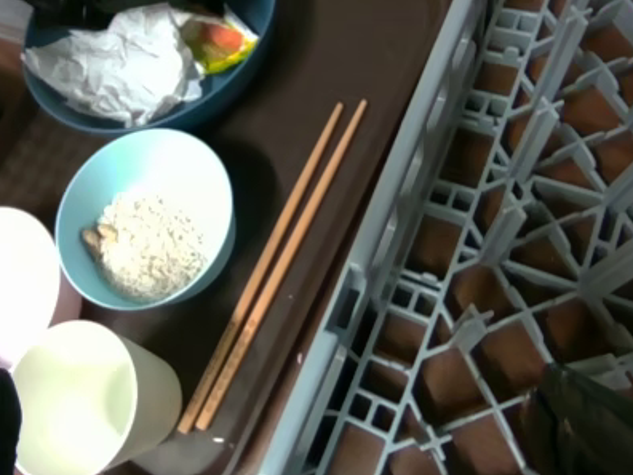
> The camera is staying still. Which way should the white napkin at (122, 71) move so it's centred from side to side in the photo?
Right.
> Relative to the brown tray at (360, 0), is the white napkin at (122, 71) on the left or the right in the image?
Left.
